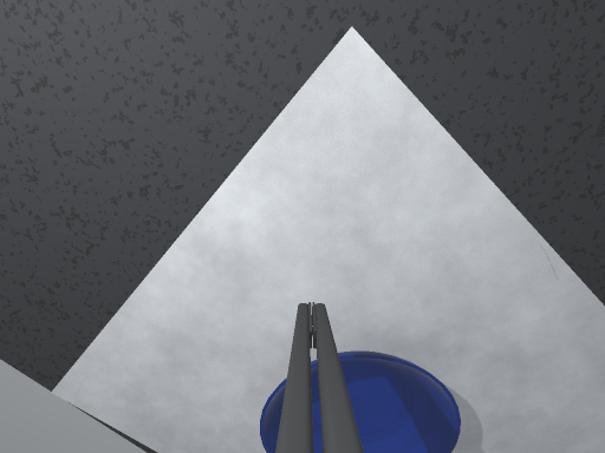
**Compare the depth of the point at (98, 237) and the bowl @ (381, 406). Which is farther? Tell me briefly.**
The bowl @ (381, 406), I'd say.

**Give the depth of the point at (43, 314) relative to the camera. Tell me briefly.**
Looks like 266mm.

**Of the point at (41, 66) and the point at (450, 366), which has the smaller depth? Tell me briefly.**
The point at (41, 66) sits closer.

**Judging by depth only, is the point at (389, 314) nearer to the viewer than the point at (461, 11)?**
nope

